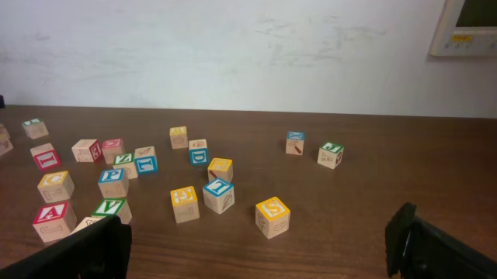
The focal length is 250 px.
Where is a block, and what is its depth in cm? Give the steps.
Position in the image: (272, 210)
Endpoints: (265, 201), (281, 233)
Size in pixels = √((281 − 265)² + (233 − 201)²) = 36 px
Actual size ≈ 4.2 cm
Depth = focal length × actual size / size in pixels = 250 × 4.2 / 36 = 29.2 cm
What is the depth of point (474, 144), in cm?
49.6
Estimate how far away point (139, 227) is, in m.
0.318
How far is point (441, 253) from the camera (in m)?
0.068
